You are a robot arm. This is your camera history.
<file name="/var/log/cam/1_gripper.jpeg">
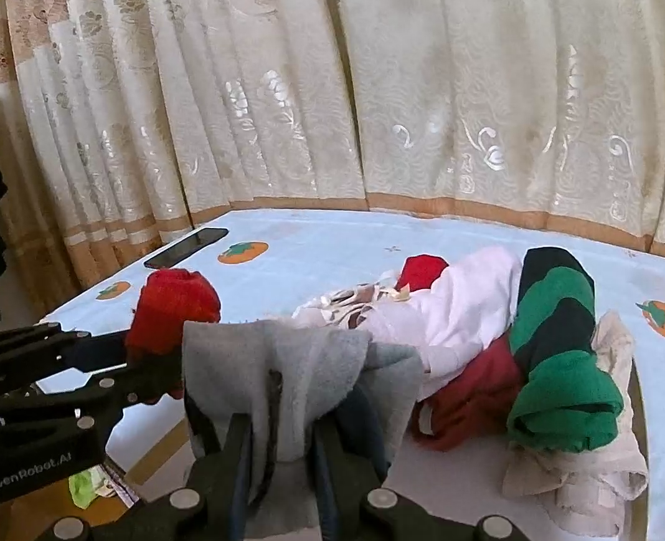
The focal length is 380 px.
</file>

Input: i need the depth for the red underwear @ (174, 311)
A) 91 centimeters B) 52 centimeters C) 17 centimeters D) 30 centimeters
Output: C
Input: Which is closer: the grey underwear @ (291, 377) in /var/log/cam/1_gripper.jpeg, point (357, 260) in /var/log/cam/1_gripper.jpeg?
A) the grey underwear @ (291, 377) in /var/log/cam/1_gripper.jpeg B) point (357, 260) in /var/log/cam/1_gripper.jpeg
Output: A
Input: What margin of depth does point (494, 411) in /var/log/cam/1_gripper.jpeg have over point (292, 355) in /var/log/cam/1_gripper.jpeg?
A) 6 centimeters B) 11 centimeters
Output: B
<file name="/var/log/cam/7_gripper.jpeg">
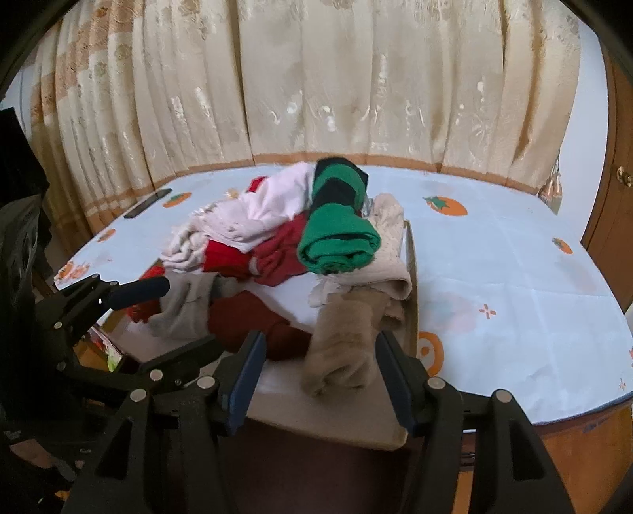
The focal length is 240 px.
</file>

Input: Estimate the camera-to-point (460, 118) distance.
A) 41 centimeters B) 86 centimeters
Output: A
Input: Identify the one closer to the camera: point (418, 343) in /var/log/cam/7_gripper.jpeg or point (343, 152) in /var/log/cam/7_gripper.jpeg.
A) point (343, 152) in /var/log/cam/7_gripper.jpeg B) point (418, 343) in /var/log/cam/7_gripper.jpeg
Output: B
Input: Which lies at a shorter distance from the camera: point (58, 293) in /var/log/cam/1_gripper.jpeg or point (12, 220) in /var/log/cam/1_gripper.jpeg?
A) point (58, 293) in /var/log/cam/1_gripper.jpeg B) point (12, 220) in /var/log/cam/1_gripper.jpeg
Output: B
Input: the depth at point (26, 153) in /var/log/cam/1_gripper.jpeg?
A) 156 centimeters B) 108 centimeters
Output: B
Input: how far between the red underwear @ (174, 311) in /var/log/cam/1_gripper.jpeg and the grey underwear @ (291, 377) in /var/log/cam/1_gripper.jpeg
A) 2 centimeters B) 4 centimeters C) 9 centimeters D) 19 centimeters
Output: C
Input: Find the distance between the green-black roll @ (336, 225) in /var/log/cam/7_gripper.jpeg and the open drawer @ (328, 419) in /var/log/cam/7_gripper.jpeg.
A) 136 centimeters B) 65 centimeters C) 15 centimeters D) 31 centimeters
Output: C
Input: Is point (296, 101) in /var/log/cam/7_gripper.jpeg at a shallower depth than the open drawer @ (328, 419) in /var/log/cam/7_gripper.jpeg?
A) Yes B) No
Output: B
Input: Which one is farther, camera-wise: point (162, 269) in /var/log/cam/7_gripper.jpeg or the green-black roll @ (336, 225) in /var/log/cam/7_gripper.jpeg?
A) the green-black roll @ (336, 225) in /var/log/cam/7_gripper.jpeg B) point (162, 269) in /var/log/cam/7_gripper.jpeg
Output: B
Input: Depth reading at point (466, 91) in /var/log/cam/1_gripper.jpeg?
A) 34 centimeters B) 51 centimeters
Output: B
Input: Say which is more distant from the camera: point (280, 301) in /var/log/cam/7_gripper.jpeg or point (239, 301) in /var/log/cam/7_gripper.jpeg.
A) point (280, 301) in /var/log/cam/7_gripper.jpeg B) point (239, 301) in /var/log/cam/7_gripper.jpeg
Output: A
